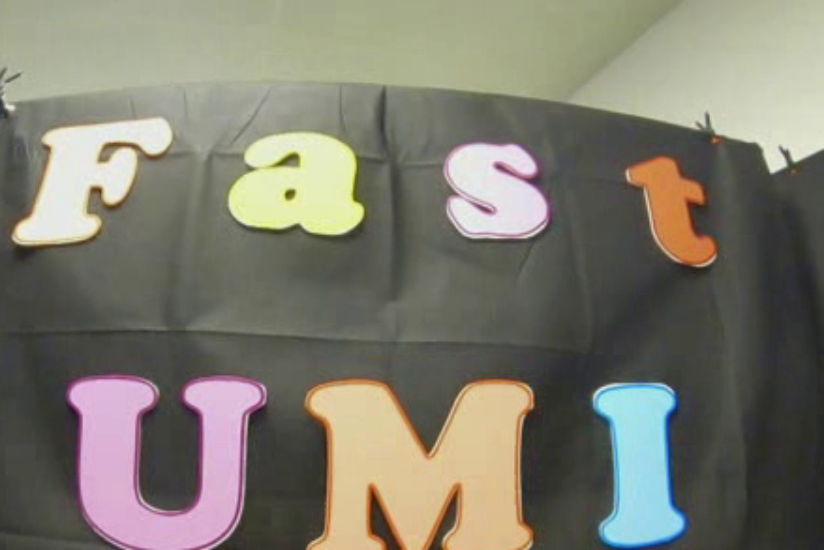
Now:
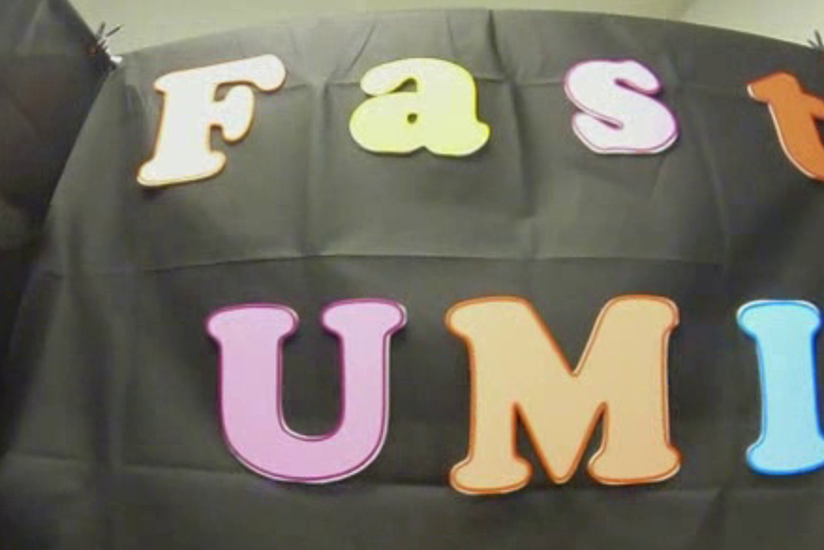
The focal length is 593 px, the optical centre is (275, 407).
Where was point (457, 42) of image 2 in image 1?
[346, 117]
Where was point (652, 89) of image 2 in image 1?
[529, 173]
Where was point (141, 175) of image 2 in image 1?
[17, 233]
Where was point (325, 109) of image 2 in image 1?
[206, 179]
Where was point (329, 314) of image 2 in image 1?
[190, 390]
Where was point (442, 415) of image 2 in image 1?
[298, 493]
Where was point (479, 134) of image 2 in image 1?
[354, 214]
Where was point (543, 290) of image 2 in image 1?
[403, 373]
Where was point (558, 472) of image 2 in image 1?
[412, 549]
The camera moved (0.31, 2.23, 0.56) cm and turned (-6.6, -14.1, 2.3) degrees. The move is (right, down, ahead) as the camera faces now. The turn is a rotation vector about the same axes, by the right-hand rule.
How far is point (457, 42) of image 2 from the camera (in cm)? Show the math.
Match in image 1: (346, 117)
Lens distortion: too large to triangulate
Estimated depth ≈ 84.1 cm
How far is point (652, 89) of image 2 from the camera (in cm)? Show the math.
Match in image 1: (529, 173)
Lens distortion: too large to triangulate
Estimated depth ≈ 70.0 cm
